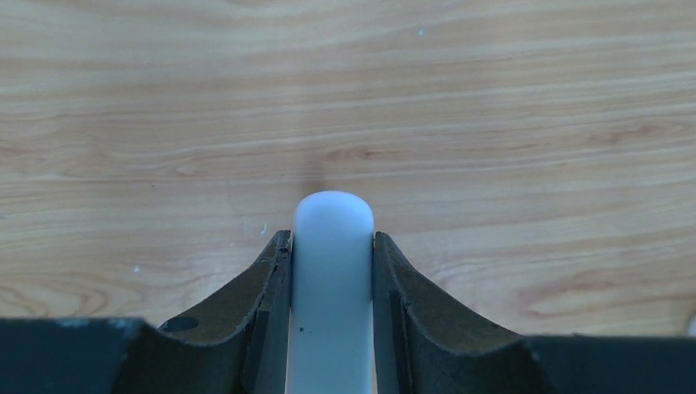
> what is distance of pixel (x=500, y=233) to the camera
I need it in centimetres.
21.7
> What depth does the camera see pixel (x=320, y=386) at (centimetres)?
12.4
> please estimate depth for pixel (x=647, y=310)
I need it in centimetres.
22.2
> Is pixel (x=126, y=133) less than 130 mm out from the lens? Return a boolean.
false
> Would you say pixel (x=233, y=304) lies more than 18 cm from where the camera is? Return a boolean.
false
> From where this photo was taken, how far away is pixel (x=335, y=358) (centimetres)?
12.6
